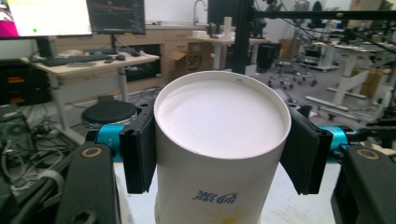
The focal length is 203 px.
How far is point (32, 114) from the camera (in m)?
1.955
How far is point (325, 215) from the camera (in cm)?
35.1
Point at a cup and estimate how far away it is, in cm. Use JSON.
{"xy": [219, 149], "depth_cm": 7.2}
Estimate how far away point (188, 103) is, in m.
0.089
